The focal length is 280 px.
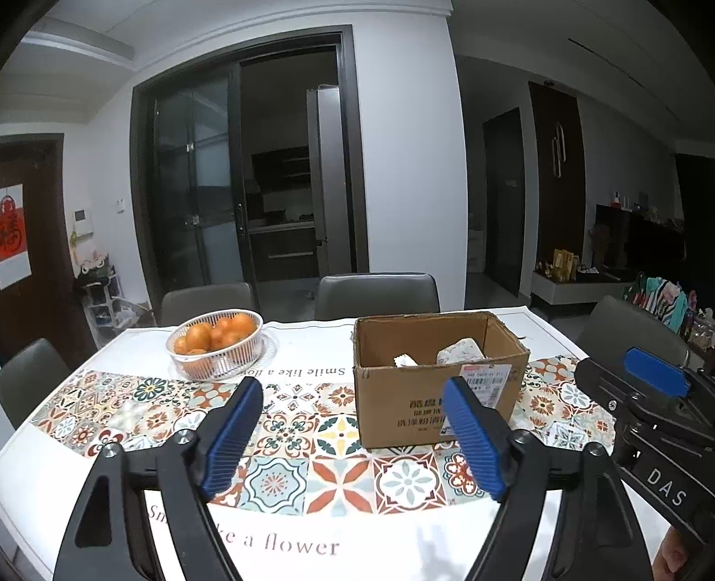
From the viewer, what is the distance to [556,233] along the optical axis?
2.208 m

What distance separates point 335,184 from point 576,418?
157.0 cm

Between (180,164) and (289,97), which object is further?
(289,97)

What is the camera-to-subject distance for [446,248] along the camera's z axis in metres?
1.549

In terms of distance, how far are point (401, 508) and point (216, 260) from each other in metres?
1.772

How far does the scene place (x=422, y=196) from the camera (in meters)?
1.455

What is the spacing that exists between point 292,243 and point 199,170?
1.942 meters

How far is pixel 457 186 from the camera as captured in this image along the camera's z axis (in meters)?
1.434

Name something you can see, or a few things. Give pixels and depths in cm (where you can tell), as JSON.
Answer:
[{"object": "table", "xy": [310, 545], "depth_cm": 21.8}, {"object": "open cardboard box", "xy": [437, 398]}]

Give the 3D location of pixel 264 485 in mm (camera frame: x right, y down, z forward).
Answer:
(-126, 261, 301)

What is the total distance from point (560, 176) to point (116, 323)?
3873mm

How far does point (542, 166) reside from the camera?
202.0 cm

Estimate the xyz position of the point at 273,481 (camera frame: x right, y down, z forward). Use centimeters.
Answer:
(-11.4, 25.8, 30.8)

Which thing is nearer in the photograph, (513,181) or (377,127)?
(377,127)

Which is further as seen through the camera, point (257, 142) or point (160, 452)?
point (257, 142)

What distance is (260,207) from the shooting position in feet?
11.697

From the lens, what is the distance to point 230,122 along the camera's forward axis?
1.369 m

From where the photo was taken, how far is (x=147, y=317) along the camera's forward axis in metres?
1.574
